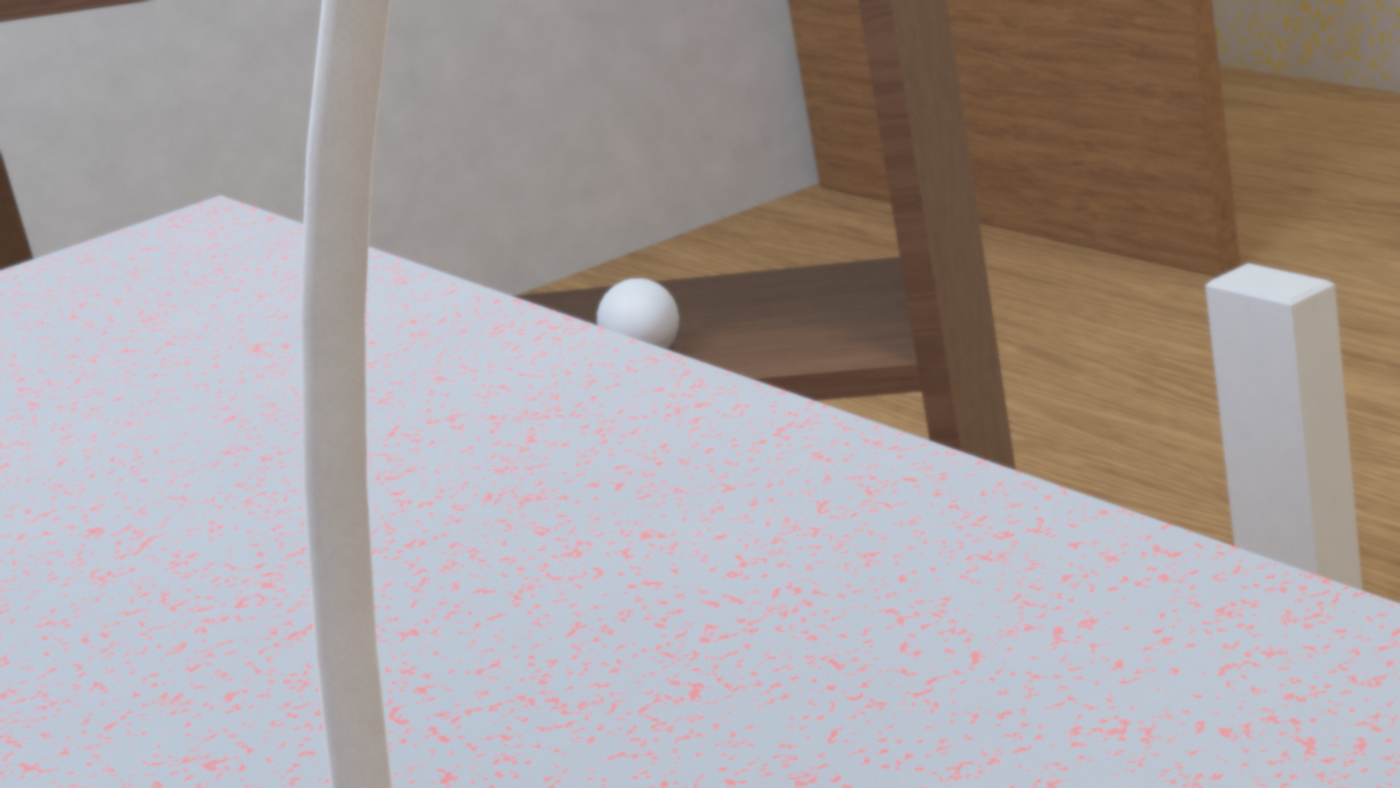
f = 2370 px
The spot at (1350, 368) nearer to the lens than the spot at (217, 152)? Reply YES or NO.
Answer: YES
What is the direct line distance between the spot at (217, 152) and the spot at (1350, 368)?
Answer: It comes to 1.50 meters.
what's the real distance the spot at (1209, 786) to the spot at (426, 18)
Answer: approx 2.90 meters
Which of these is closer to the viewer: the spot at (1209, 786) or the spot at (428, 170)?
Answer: That's the spot at (1209, 786).
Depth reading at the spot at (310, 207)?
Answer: Around 0.29 meters.
